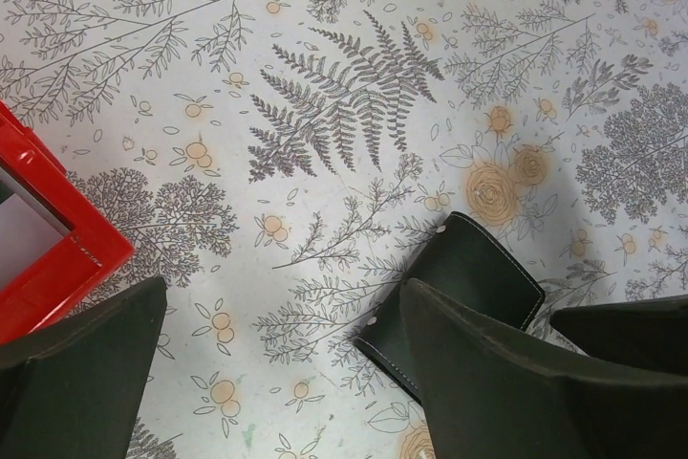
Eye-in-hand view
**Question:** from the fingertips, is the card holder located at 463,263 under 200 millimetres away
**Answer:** yes

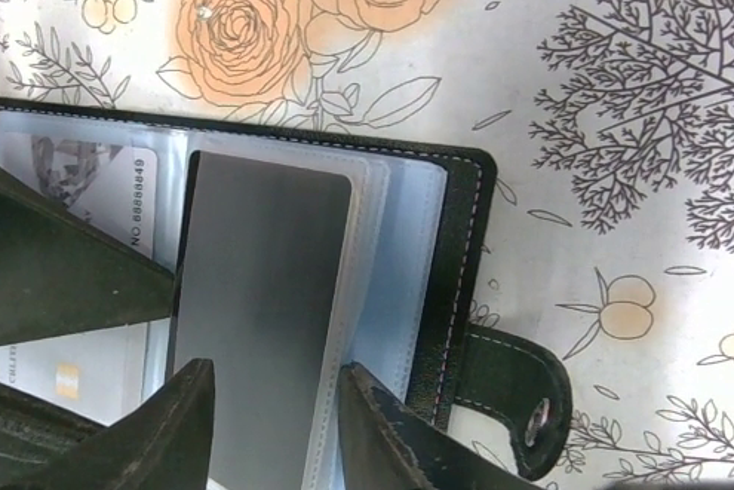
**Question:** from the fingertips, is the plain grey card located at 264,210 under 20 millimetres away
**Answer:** no

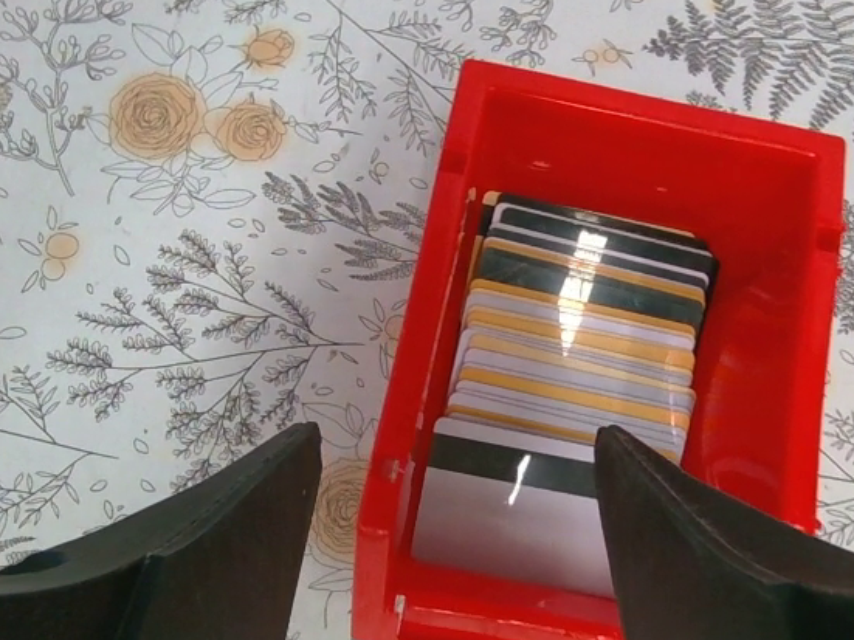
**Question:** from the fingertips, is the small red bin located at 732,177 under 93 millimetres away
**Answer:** no

